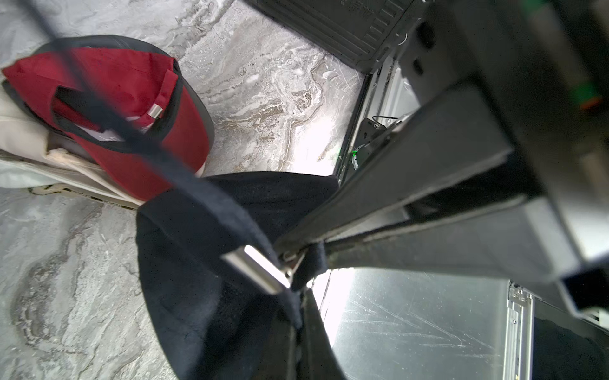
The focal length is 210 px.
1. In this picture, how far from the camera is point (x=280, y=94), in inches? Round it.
19 in
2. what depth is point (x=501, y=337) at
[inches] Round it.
20 in
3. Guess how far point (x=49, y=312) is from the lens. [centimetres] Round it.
31 cm
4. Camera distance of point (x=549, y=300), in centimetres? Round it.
7 cm
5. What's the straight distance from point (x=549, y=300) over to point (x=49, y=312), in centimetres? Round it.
54 cm
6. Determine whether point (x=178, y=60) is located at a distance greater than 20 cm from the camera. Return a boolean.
true
